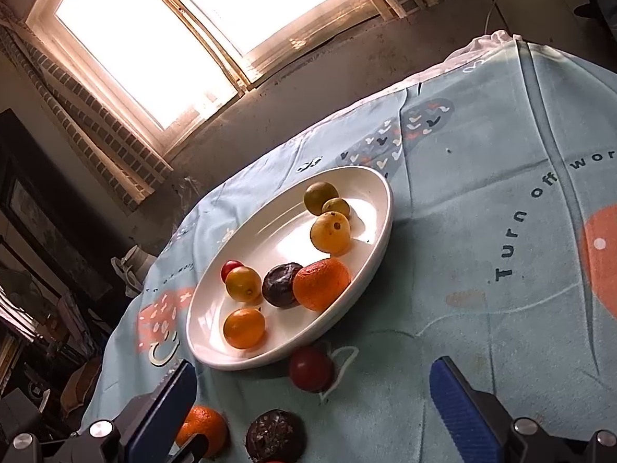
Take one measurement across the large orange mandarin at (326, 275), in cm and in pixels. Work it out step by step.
True size ~ 4.5 cm
Edges: (299, 303), (341, 261)
Size in the image = sqrt((341 - 299)**2 + (303 - 261)**2) = 59 px
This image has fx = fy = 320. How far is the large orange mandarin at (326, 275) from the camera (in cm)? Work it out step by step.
Distance = focal length * true size / size in the image = 320 * 4.5 / 59 = 24.4 cm
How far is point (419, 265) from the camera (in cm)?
23.0
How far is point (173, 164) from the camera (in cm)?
123.2
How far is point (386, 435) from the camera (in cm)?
16.4
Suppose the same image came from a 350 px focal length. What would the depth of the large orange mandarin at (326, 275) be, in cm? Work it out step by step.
Distance = focal length * true size / size in the image = 350 * 4.5 / 59 = 26.7 cm
